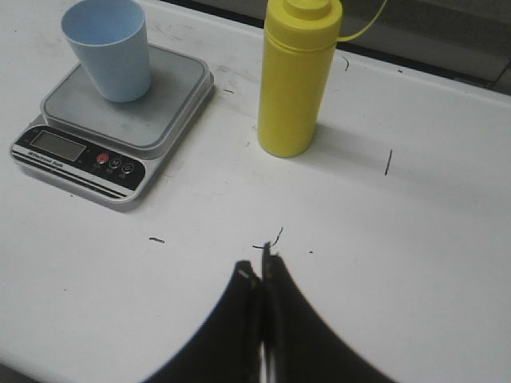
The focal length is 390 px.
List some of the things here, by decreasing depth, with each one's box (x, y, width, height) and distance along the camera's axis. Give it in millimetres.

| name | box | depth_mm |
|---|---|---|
| digital kitchen scale | [10, 45, 203, 163] | 410 |
| light blue cup | [61, 0, 90, 102] | 402 |
| yellow bottle | [258, 0, 84, 157] | 309 |

